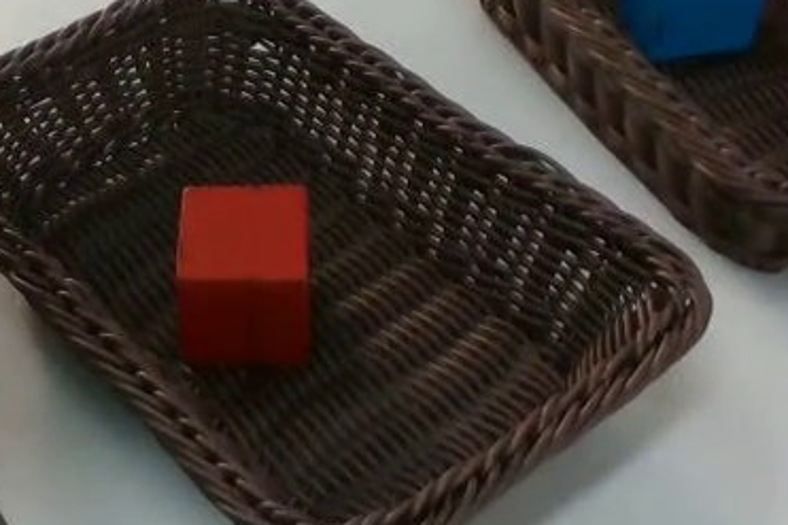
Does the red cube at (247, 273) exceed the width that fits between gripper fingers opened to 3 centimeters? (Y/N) Y
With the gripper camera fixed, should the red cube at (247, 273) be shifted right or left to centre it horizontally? right
